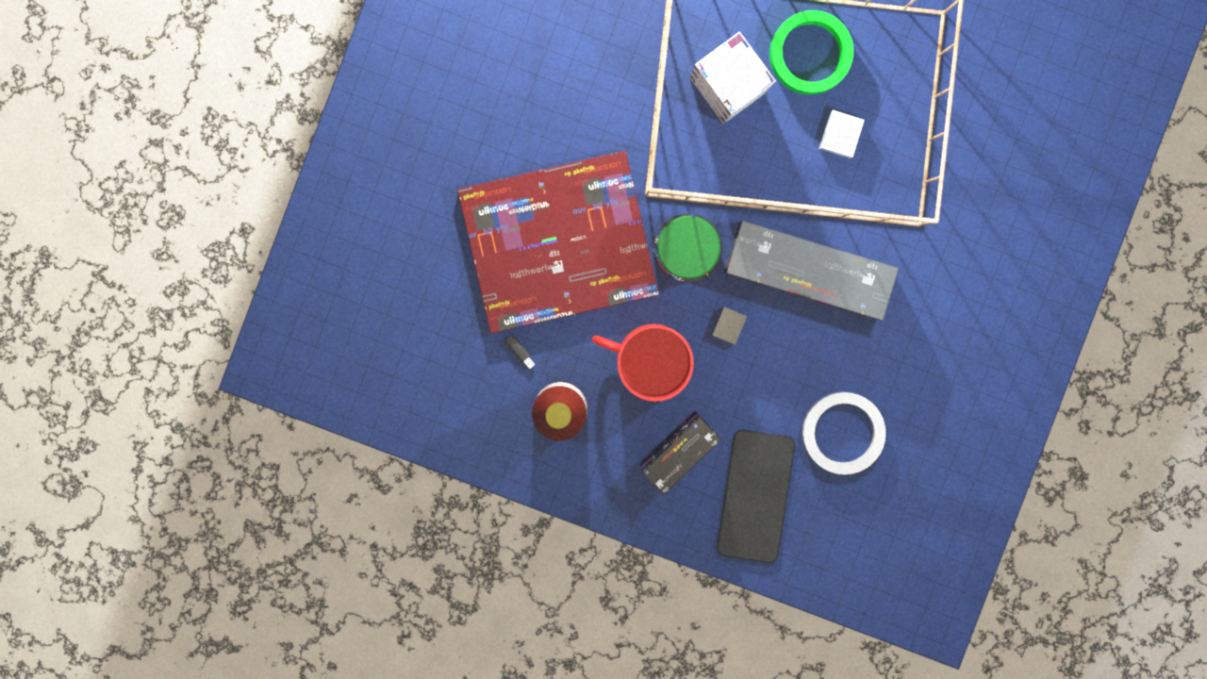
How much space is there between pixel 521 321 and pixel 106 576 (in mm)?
976

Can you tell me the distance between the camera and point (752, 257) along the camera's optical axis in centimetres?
322.5

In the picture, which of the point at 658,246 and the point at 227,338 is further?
the point at 227,338

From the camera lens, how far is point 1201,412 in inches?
154.10

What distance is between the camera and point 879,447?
3.285 m

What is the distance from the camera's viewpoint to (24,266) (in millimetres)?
3908

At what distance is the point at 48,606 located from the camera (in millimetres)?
3919

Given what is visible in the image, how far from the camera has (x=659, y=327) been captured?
3.197m

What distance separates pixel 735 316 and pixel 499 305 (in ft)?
0.969

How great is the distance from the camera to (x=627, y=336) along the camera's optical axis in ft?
10.728

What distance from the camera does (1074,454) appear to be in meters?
3.915

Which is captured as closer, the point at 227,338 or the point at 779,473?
the point at 779,473

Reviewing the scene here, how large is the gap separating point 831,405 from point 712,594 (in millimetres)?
712

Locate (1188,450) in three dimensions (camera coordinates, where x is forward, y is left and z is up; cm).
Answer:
(391.5, -87.0, -16.5)

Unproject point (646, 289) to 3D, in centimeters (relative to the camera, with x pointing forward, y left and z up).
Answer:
(328.2, -5.4, 6.2)

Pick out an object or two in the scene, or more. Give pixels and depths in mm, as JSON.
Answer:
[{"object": "phone", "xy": [755, 496], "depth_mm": 3302}, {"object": "plug", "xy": [519, 351], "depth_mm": 3295}]

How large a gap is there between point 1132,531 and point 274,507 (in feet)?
4.187

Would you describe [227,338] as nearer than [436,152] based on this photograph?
No
